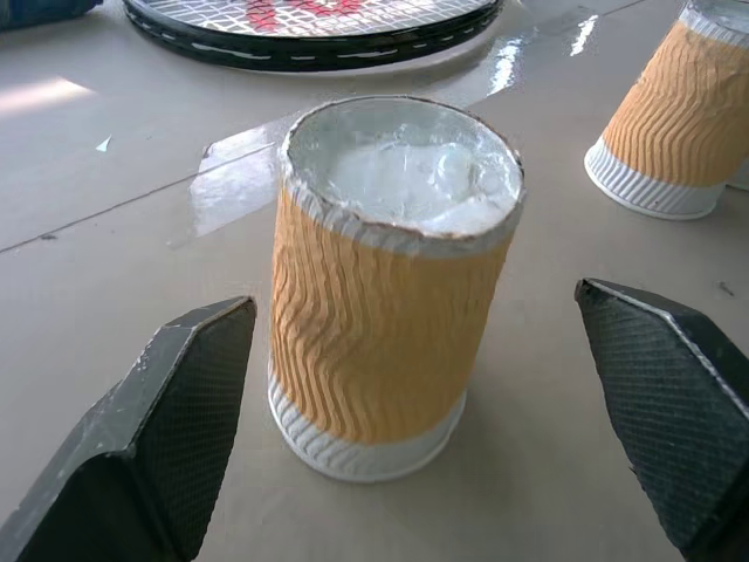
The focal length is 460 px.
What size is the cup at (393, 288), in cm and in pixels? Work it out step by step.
Real size ~ 10.0 cm
Endpoints: (381, 481), (407, 96)
Apparent size = sqrt((407 - 381)**2 + (481 - 96)**2) = 386 px
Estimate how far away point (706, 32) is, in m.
0.190
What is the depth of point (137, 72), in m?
0.265
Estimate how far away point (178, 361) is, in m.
0.068
